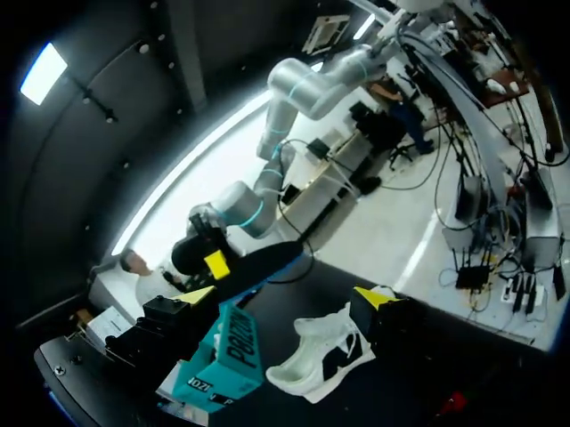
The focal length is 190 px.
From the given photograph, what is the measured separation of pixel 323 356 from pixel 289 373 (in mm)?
90

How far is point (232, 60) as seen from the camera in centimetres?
230.3

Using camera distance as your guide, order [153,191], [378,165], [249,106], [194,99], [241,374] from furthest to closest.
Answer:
[378,165], [249,106], [153,191], [194,99], [241,374]

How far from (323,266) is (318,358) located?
456 millimetres

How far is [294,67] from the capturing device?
0.368 m

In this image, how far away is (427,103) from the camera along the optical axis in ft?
10.308

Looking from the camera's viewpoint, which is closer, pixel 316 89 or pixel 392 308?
pixel 392 308

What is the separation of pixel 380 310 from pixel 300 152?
364.9cm

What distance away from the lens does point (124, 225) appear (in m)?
2.286

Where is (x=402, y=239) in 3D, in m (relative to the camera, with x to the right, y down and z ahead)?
(1.095, 0.202, 1.501)

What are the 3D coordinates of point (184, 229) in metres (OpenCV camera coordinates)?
(-1.743, 0.208, 2.966)

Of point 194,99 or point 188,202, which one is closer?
point 194,99

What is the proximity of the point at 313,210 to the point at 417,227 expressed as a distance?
2256 mm

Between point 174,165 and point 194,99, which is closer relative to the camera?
point 194,99

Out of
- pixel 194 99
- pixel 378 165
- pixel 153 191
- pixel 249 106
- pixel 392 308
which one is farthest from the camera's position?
pixel 378 165

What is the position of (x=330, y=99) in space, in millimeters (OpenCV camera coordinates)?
(114, -292, 386)

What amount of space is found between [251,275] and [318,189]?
11.525 ft

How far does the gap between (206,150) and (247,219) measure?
3.188m

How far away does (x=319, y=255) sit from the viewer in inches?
103.86

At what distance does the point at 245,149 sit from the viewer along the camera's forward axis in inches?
129.00

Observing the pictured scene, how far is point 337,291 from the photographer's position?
0.509 m

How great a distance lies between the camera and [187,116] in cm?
268.2

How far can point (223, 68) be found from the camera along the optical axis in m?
2.352
